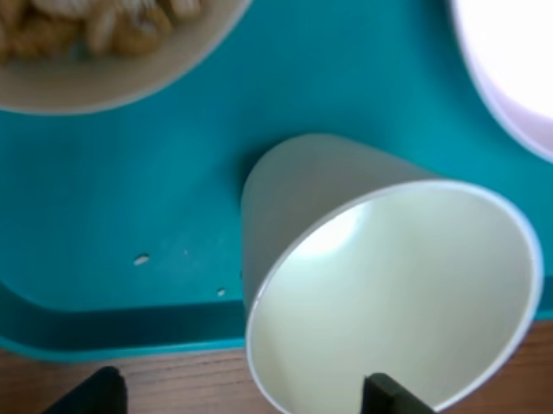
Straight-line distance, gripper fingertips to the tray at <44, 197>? 118mm
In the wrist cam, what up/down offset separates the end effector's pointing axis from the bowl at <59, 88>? 55mm up
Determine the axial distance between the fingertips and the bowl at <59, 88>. 54mm
